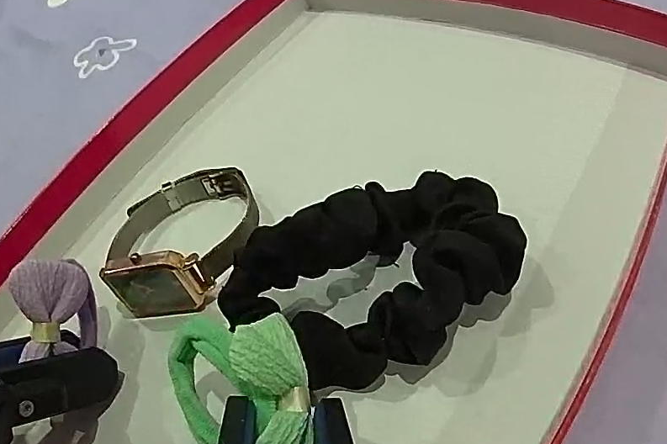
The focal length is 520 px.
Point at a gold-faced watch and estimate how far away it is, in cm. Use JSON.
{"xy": [158, 283], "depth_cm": 17.1}
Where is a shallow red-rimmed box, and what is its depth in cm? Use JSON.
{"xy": [336, 79], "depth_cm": 21.8}
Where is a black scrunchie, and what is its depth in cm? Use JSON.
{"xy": [466, 245], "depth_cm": 12.7}
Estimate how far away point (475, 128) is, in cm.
17.5
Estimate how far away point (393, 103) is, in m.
0.196
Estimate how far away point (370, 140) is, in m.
0.190
